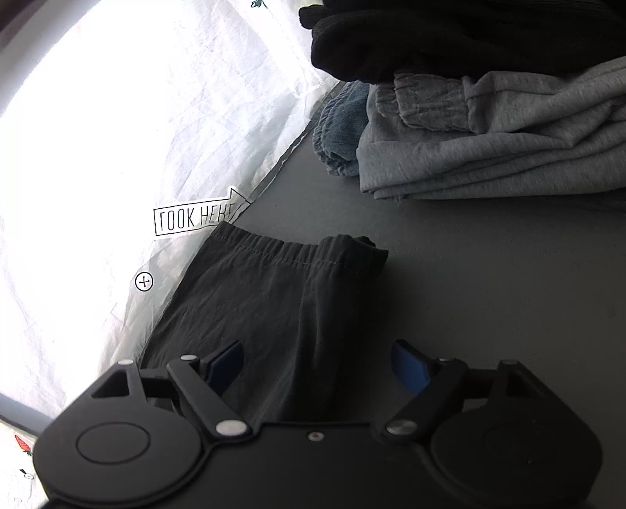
camera-to-black garment at (430, 35) distance ... 109 mm.
the trouser leg at (273, 297) distance from lens ... 230 mm.
closer to viewer the spot at pixel (504, 313) vs the spot at pixel (410, 235) ... The spot at pixel (504, 313).
distant one of the spot at pixel (385, 173), the spot at pixel (120, 262) ... The spot at pixel (120, 262).
d(the black garment at (430, 35), the trouser leg at (273, 297)) ... 212 mm.
Distance (the spot at pixel (385, 173), the spot at pixel (120, 262)) ... 351 mm.
